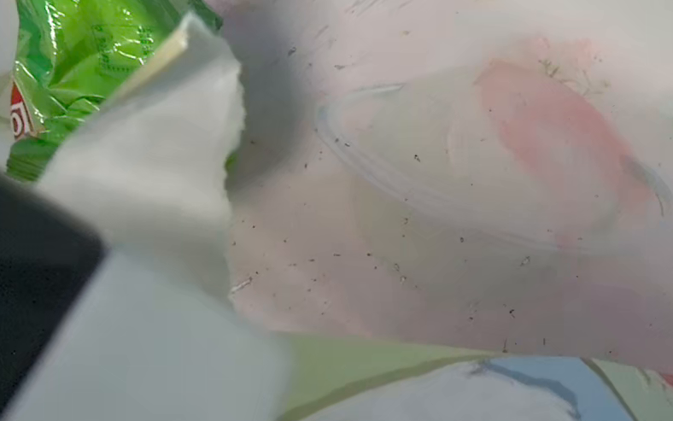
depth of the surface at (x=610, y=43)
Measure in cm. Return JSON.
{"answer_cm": 44.8}
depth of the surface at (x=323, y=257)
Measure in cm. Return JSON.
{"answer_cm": 42.3}
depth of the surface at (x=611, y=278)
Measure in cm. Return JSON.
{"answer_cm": 35.9}
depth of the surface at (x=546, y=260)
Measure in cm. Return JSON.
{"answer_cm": 37.8}
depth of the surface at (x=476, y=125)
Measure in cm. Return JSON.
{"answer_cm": 44.2}
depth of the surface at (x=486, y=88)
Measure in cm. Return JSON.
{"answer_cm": 45.6}
